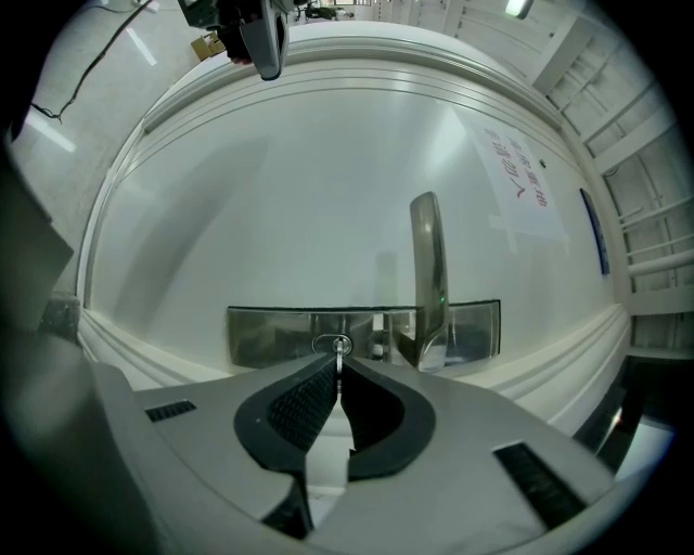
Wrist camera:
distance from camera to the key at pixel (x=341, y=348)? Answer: Roughly 15.3 cm
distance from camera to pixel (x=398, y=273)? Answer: Roughly 17.1 cm
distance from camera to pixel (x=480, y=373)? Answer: Roughly 14.7 cm
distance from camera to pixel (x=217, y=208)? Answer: Roughly 18.6 cm
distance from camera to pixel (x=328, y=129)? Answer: Roughly 20.4 cm
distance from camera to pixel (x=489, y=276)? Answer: Roughly 16.9 cm
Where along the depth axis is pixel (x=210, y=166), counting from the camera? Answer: Roughly 20.0 cm
